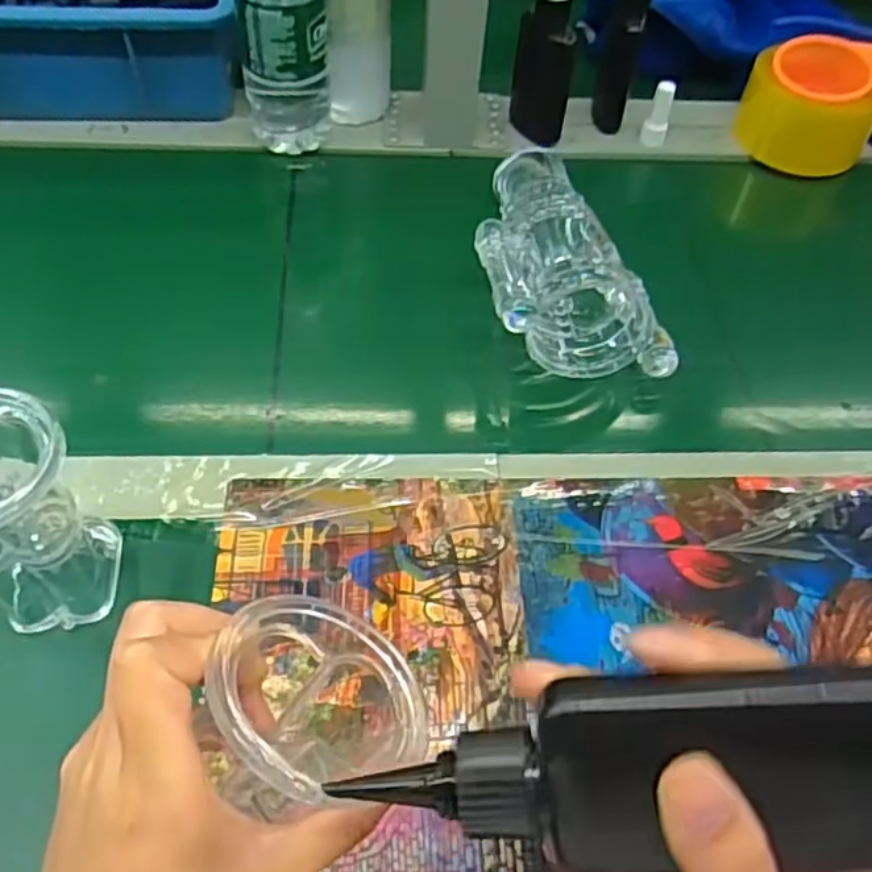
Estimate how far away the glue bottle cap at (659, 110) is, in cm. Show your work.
Edges: (670, 81), (648, 147)
Real size ≈ 5.8 cm
Size in pixels = √((670 - 648)² + (147 - 81)²) = 70 px
Focal length ≈ 790 px
Depth = focal length · real size / size in pixels = 790 · 5.8 / 70 = 65.5 cm
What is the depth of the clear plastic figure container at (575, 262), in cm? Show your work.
Edges: (511, 154), (661, 379)
Real size ≈ 17.8 cm
Size in pixels = √((661 - 511)² + (379 - 154)²) = 270 px
Depth = focal length · real size / size in pixels = 790 · 17.8 / 270 = 52.1 cm
